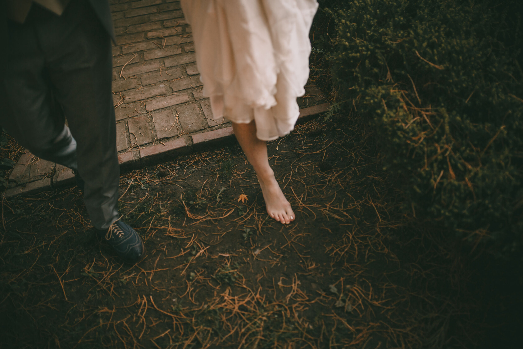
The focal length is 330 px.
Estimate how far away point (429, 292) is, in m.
1.145
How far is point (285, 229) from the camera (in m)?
1.339
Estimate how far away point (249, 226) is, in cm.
135.9
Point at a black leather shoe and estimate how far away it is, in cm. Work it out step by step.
Location: (124, 241)
Opposite edges: (109, 228), (142, 257)
Size in the image = sqrt((142 - 109)**2 + (257 - 228)**2) = 44 px
Actual size ~ 17.0 cm
Distance from the camera = focal length * actual size / size in the image = 330 * 17.0 / 44 = 127.5 cm
